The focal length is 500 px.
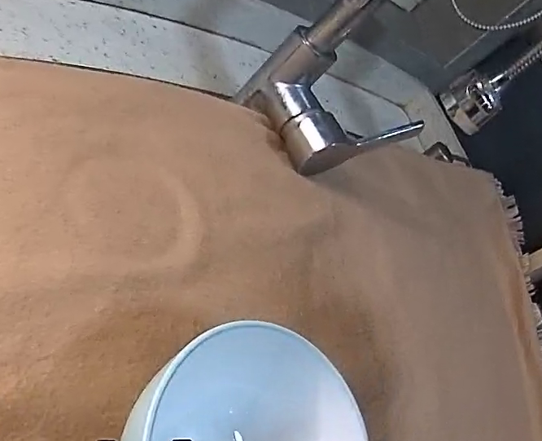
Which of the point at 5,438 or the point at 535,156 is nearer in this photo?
the point at 5,438

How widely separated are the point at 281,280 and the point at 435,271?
19.0cm

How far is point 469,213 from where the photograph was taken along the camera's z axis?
1.693 ft

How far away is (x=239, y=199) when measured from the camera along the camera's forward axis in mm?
297

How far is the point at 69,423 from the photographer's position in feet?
0.55

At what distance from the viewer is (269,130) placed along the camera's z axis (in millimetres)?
354

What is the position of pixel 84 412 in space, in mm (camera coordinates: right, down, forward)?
(-72, 74, 175)

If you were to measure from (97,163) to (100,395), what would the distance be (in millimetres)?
120

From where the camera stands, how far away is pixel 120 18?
388mm

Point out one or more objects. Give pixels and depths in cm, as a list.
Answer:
- light blue bowl (258,427): 17.2 cm

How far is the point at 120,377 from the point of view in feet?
0.63

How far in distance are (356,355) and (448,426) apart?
0.11m

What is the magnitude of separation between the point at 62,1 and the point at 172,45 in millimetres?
101

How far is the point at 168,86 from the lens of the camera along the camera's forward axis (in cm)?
31.4

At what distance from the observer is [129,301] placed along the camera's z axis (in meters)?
0.21

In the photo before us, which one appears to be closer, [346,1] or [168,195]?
[168,195]

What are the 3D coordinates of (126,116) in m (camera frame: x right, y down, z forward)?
(-0.080, -0.061, 0.277)

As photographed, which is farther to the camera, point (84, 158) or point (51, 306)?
point (84, 158)
